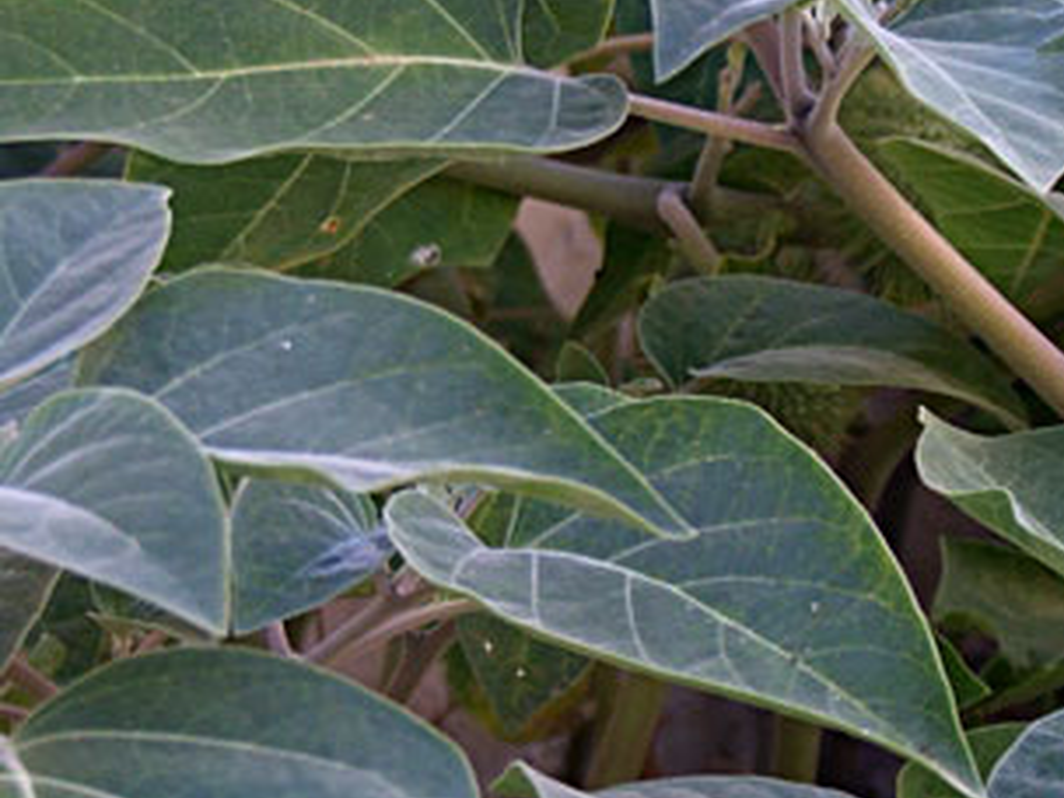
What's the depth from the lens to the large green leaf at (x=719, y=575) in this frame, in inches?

17.5 inches, roughly.

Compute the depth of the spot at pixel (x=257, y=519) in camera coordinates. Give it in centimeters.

It's roughly 43.9 centimeters from the lens.

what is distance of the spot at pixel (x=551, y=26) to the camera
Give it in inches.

Depth: 20.6 inches.

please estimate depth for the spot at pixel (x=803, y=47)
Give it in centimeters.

I'd say 51.6 centimeters.

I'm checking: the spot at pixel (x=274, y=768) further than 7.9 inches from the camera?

yes

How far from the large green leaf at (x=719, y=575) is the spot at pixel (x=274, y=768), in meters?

It's about 0.080 meters.

